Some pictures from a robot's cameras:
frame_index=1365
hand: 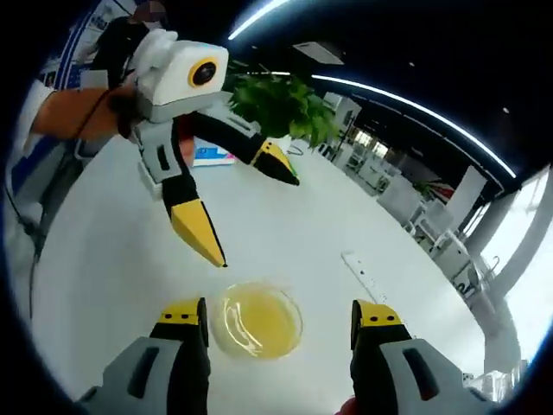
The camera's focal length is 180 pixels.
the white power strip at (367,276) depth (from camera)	35.2 centimetres
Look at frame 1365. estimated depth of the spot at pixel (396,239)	60.2 centimetres
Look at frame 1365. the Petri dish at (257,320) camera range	19.3 centimetres
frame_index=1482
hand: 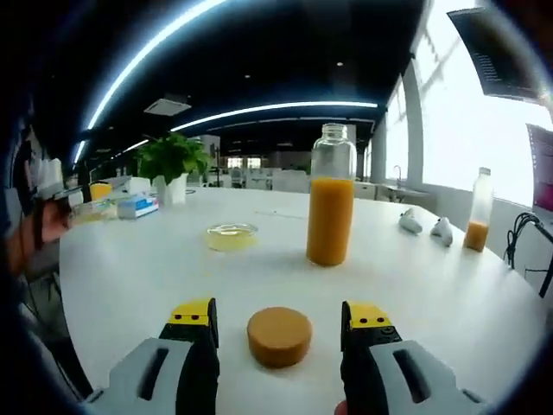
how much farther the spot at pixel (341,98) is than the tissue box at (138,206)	290.7 centimetres
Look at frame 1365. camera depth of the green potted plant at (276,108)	44.3 centimetres
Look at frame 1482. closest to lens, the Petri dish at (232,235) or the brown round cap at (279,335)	the brown round cap
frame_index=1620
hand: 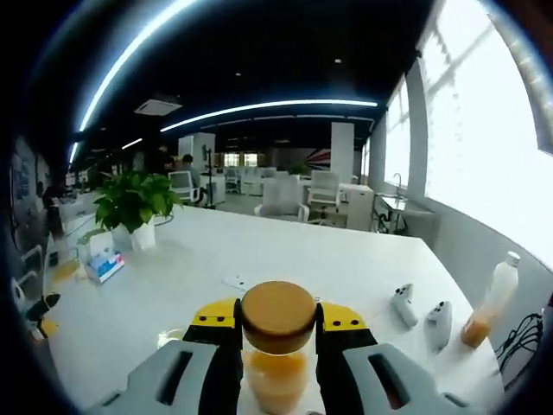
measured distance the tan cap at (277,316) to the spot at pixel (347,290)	41.9 centimetres
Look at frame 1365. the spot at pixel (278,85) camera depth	41.8 centimetres
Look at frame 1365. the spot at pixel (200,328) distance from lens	6.6 centimetres
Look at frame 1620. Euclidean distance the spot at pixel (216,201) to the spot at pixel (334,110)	388.6 centimetres
